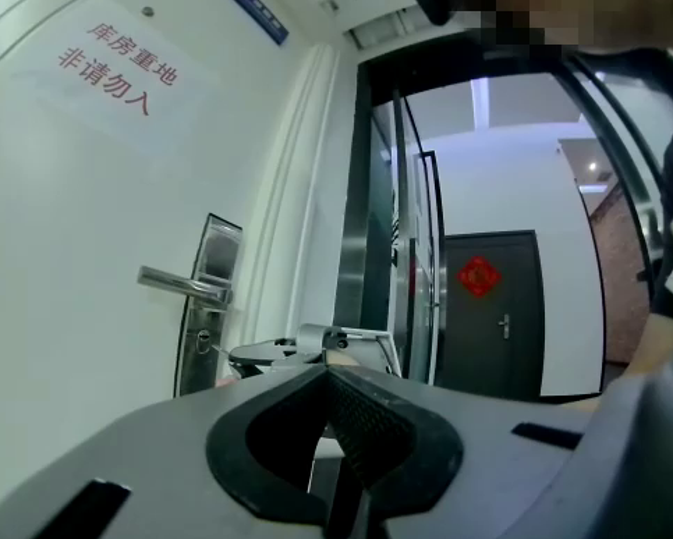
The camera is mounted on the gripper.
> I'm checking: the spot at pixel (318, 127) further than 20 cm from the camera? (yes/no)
yes
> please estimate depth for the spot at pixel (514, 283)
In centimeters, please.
Its depth is about 247 cm.
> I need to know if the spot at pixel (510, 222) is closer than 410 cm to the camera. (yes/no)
yes
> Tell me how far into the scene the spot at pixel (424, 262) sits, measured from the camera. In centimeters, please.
I'd say 92 cm.
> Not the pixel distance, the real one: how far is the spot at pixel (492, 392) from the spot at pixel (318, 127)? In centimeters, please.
Straight line: 339 cm.
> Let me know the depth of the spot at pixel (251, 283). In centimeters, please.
35 cm from the camera.
